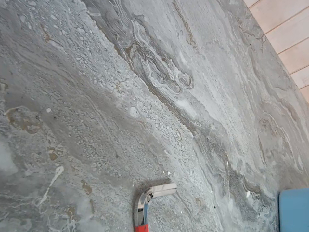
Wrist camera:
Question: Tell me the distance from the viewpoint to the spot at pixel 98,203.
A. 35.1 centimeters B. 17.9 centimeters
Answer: B. 17.9 centimeters

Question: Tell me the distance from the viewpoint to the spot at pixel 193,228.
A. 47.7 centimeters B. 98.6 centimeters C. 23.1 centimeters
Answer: C. 23.1 centimeters

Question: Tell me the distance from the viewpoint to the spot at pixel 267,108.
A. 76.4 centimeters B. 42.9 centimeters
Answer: B. 42.9 centimeters

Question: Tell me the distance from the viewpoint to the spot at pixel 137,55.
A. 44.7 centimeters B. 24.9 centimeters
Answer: B. 24.9 centimeters

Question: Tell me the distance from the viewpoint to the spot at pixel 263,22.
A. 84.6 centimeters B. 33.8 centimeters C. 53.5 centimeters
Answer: C. 53.5 centimeters

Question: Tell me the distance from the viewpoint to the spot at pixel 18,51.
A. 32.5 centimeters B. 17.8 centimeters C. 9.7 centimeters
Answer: B. 17.8 centimeters

